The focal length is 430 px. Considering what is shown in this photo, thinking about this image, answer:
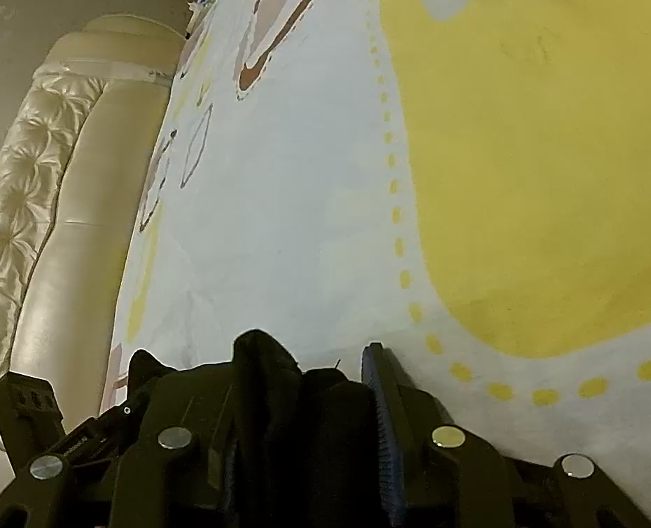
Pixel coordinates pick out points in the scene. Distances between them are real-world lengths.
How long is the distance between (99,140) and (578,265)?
4.590 feet

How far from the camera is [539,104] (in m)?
0.09

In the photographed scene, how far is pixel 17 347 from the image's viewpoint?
0.90 metres

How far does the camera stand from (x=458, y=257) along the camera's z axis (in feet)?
0.35

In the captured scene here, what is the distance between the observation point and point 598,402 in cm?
6.5

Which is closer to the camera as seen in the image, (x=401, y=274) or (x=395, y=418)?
(x=395, y=418)

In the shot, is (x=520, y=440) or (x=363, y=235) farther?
(x=363, y=235)

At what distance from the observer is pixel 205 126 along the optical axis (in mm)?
506

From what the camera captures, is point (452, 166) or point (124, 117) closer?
point (452, 166)

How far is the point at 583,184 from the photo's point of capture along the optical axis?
78 mm

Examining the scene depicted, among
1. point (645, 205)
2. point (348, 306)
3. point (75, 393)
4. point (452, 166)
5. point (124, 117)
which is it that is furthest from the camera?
point (124, 117)

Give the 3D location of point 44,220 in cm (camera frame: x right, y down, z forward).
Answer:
(-81.8, -12.0, 105.3)

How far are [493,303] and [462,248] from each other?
1.9 centimetres

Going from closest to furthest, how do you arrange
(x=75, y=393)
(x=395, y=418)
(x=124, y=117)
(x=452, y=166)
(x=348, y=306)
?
1. (x=395, y=418)
2. (x=452, y=166)
3. (x=348, y=306)
4. (x=75, y=393)
5. (x=124, y=117)

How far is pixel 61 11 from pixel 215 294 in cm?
220.4

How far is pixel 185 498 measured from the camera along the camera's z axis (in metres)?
0.07

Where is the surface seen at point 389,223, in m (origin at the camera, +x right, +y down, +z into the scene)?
(0.021, -0.013, 0.137)

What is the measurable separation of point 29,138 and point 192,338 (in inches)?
50.88

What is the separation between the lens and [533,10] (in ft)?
0.31

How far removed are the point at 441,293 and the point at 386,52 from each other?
108mm

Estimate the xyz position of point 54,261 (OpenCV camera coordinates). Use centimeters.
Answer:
(-74.7, -0.2, 101.4)

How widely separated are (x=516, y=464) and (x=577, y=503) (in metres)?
0.02

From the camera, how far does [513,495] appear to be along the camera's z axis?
6.6cm
